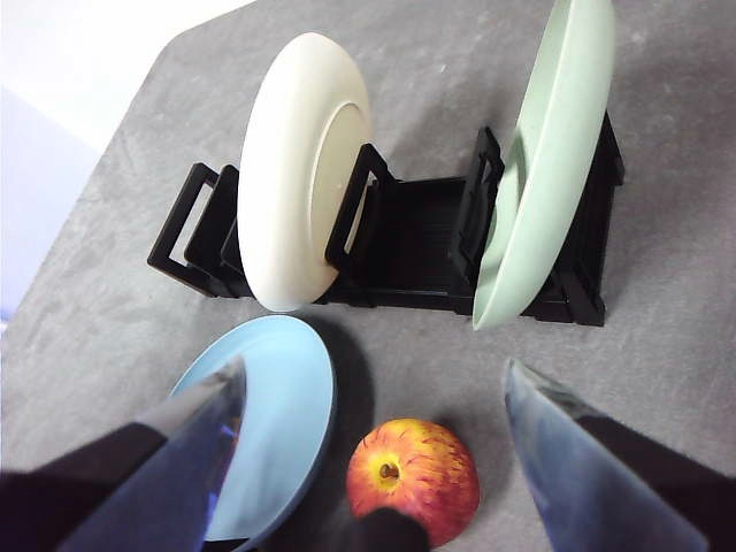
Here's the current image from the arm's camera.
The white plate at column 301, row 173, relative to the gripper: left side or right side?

Pretty sure it's left.

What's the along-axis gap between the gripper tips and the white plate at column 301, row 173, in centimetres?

Roughly 19.5 centimetres.

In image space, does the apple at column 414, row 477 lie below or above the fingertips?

In the frame, the apple at column 414, row 477 is below the fingertips.

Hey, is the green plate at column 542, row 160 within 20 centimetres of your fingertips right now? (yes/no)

Yes.

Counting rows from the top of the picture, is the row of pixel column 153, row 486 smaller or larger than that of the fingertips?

The row number is larger for pixel column 153, row 486.

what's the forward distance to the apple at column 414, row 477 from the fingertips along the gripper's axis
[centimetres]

10.4 centimetres ahead.

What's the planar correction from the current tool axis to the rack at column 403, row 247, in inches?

The in-plane displacement from the gripper axis to the rack at column 403, row 247 amounts to 0.9 inches to the right and 2.6 inches down.

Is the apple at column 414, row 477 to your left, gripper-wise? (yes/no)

No.

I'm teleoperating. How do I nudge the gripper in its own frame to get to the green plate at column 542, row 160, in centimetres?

It's 6.5 centimetres to the right, 4.0 centimetres up and 9.2 centimetres forward.

